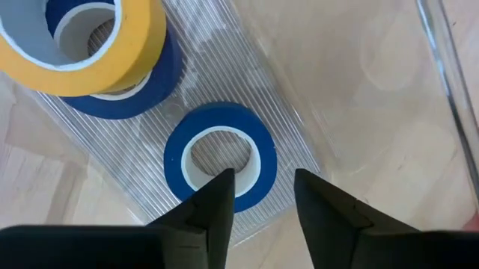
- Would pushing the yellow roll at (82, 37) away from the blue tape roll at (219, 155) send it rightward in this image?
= no
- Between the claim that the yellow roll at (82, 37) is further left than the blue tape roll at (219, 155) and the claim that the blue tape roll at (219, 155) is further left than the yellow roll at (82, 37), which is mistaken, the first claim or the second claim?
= the second claim
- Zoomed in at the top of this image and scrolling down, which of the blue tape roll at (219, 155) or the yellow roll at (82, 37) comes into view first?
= the yellow roll
